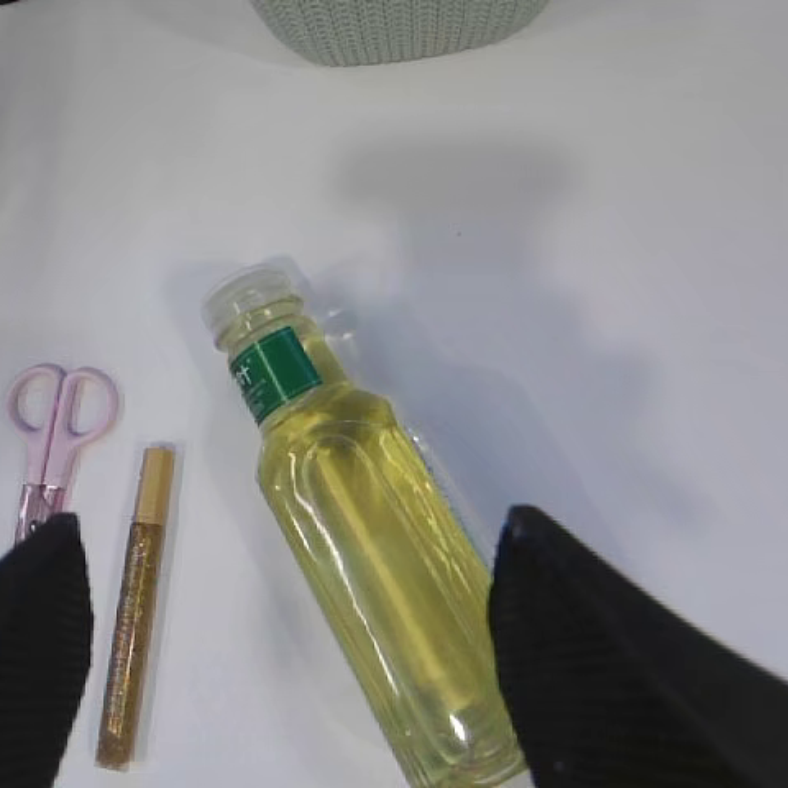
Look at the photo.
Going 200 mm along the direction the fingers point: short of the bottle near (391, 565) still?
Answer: no
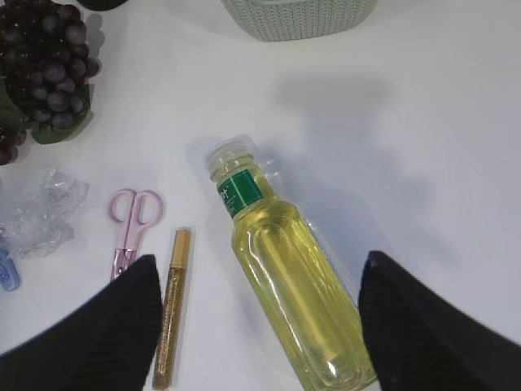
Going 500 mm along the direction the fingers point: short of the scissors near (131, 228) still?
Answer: no
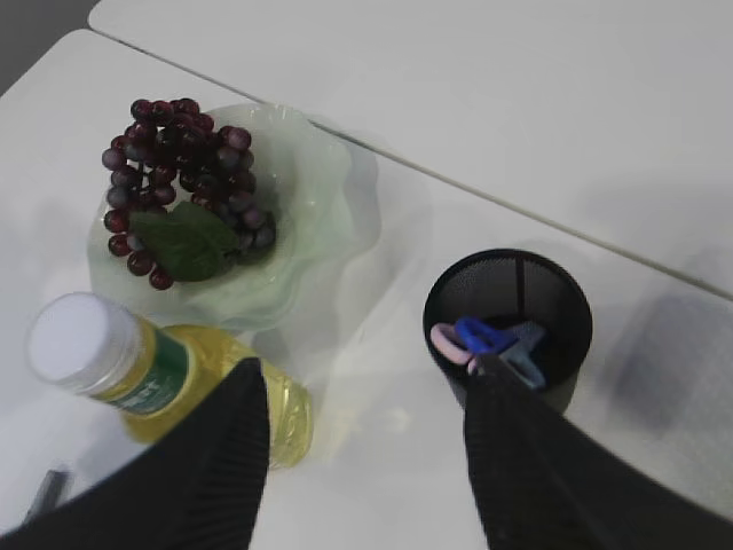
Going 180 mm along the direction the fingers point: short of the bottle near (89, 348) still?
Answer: no
